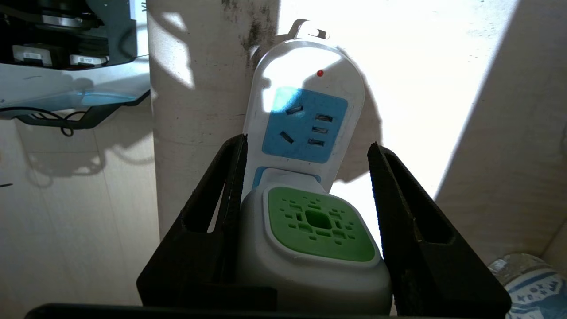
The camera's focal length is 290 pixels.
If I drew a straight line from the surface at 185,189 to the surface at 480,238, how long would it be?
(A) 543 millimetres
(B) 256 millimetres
(B) 256 millimetres
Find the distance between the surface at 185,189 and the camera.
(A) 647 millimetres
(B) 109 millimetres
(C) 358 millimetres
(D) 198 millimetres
(D) 198 millimetres
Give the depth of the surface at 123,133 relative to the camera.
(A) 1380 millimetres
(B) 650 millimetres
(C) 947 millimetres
(C) 947 millimetres
